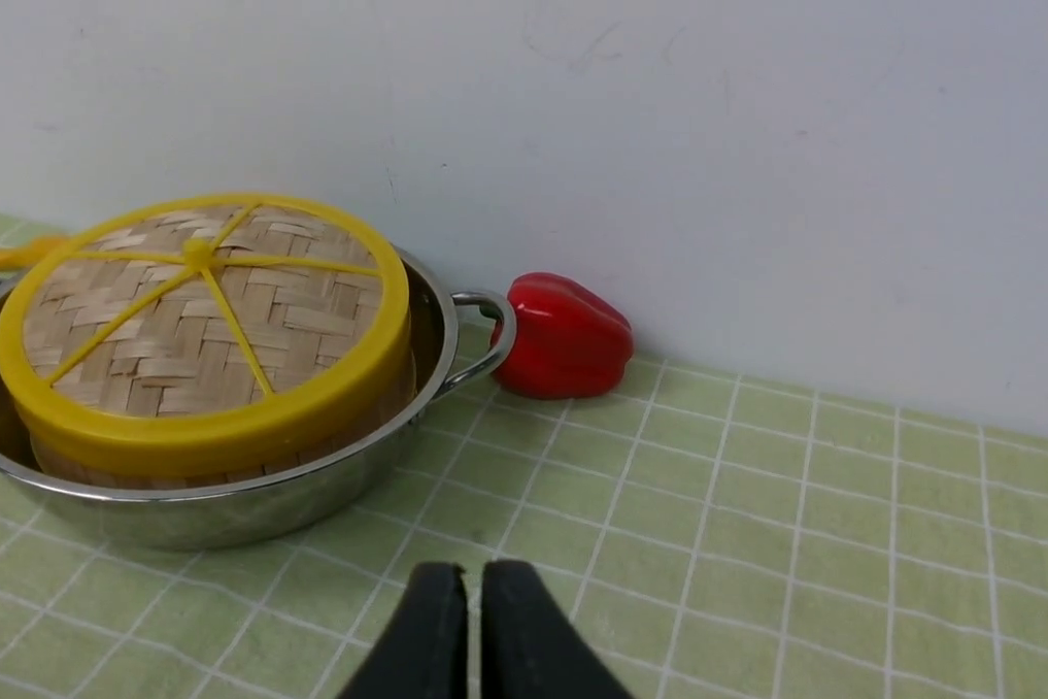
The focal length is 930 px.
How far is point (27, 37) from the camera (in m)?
0.669
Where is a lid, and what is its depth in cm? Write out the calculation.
Position in the image: (203, 331)
Edges: (0, 370), (406, 300)
Size in pixels = √((406 - 0)² + (370 - 300)²) = 412 px
Real size ≈ 21.1 cm
Distance from the camera = focal length × real size / size in pixels = 930 × 21.1 / 412 = 47.6 cm
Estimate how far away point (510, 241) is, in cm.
62.7
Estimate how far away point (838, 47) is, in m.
0.489
